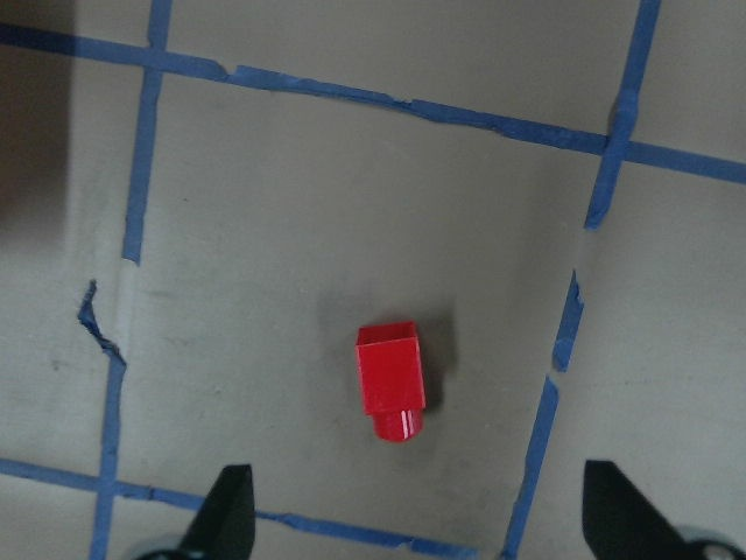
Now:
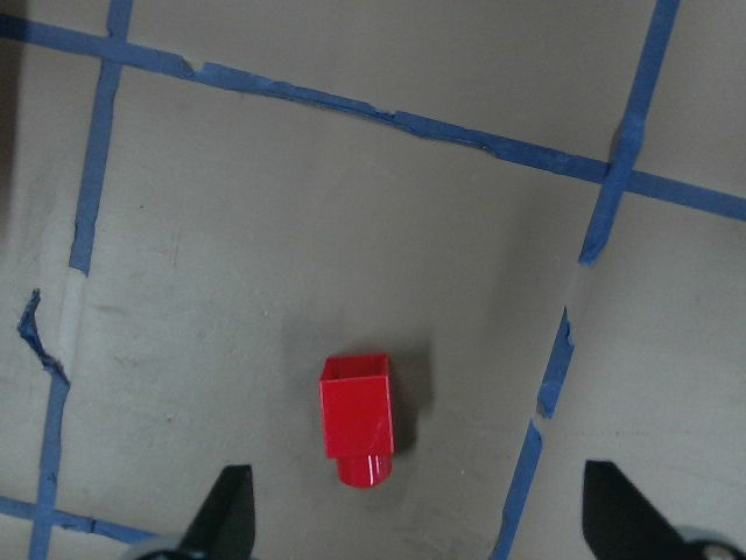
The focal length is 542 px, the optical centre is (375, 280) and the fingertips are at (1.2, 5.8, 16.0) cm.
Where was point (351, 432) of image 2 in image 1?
[386, 390]
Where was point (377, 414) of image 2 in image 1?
[408, 373]
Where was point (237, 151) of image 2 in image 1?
[269, 144]
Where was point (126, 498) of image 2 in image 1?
[181, 467]
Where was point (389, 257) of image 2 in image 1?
[412, 233]
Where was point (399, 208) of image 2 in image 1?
[419, 188]
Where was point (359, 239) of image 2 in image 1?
[384, 218]
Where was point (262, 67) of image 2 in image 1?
[289, 66]
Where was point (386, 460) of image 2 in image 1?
[418, 415]
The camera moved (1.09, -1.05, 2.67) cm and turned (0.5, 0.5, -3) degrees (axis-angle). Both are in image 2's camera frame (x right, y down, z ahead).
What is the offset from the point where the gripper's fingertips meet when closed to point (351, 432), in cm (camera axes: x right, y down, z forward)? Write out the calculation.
Same point in image 1: (386, 390)
Lens distortion: small
With the camera's turn undone = (386, 390) rotated by (-0.5, -0.5, 3) degrees = (375, 395)
Shift in y = 395 - 432 = -37 px
Pixels from centre = 395 - 280 = 115 px
Depth = (focal length * move down - pixels from centre * move ahead) / shift = (542 * (-1.05) - 115 * 2.67) / (-37) = (-569.1 - 307.05) / (-37) = -876.15 / (-37) = 23.7 cm
Right of the camera = (x - centre x) * depth / focal length = (351 - 375) * 23.7 / 542 = -1.0 cm
Down from the camera = (y - centre y) * depth / focal length = (432 - 280) * 23.7 / 542 = 6.6 cm
From the fingertips = (right, down, depth) - fingertips = (-1.0, 6.6, 23.7) - (1.2, 5.8, 16.0) = (-2.2, 0.8, 7.7) cm
Between the fingers? no
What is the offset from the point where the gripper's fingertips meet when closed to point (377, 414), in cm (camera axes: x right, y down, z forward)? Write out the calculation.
Same point in image 1: (408, 373)
Lens distortion: small
With the camera's turn undone = (408, 373) rotated by (-0.5, -0.5, 3) degrees = (398, 379)
Shift in y = 379 - 414 = -35 px
Pixels from centre = 379 - 280 = 99 px
Depth = (focal length * move down - pixels from centre * move ahead) / shift = (542 * (-1.05) - 99 * 2.67) / (-35) = (-569.1 - 264.33) / (-35) = -833.43 / (-35) = 23.8 cm
Right of the camera = (x - centre x) * depth / focal length = (377 - 375) * 23.8 / 542 = 0.1 cm
Down from the camera = (y - centre y) * depth / focal length = (414 - 280) * 23.8 / 542 = 5.9 cm
From the fingertips = (right, down, depth) - fingertips = (0.1, 5.9, 23.8) - (1.2, 5.8, 16.0) = (-1.1, 0.1, 7.8) cm
Between the fingers? no
